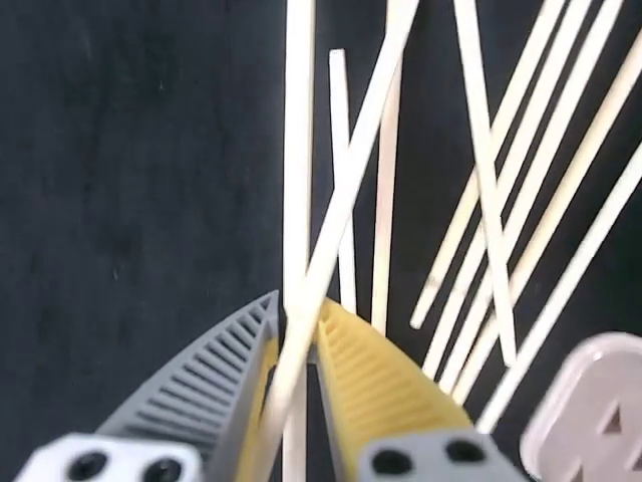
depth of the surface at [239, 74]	15.2 cm
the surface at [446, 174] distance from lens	16.1 cm
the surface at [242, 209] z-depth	16.6 cm
